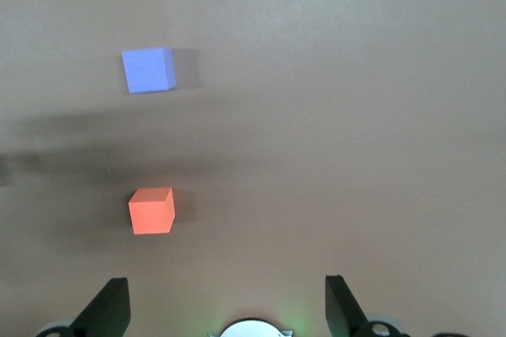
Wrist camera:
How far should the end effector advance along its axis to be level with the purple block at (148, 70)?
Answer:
Roughly 33.9 centimeters
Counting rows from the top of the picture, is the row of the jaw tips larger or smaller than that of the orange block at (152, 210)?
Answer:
Larger
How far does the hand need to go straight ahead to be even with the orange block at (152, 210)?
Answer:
Roughly 39.0 centimeters
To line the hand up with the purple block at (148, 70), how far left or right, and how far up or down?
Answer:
13.2 centimeters left and 15.3 centimeters up
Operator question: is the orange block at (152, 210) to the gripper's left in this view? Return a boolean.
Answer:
True
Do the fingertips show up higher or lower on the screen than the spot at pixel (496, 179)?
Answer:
Lower
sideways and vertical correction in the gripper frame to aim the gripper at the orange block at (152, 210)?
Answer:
14.8 centimeters left and 6.9 centimeters down
